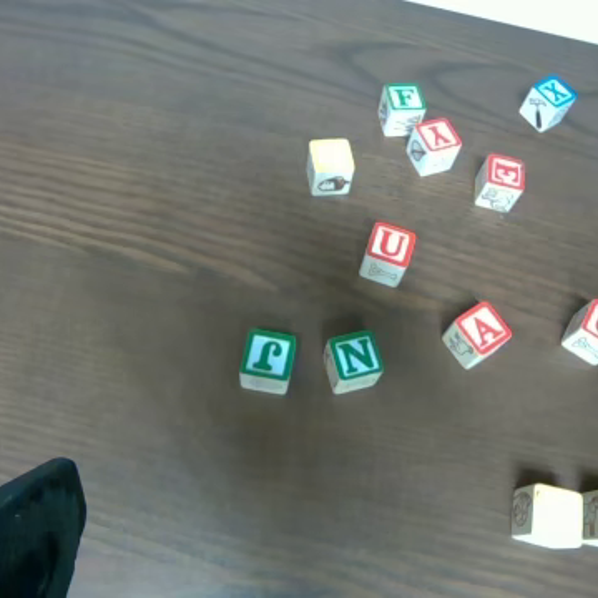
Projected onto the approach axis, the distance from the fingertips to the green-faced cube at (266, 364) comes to 205 mm.
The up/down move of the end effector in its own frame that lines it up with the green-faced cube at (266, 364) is 106 mm down.
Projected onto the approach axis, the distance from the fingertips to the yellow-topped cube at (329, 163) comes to 333 mm.
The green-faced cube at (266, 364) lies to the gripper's left.
